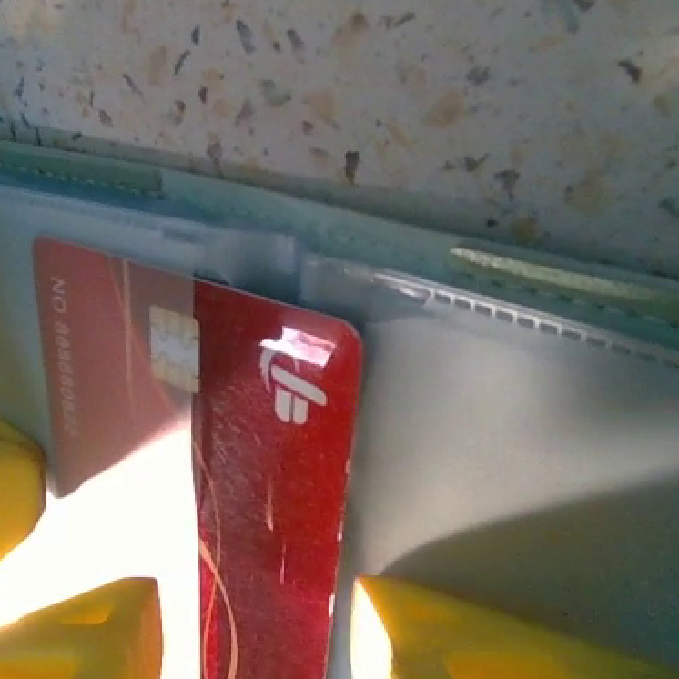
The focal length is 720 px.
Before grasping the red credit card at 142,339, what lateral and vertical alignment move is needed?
Jog 1 inch left and 1 inch up.
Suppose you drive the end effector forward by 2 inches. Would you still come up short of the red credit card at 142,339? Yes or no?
No
